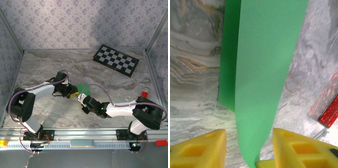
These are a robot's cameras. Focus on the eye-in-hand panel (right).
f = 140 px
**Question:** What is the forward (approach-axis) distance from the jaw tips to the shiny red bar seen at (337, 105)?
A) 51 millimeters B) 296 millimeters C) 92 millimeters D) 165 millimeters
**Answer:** B

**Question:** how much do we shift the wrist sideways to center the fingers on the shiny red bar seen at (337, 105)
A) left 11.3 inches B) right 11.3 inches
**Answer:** B

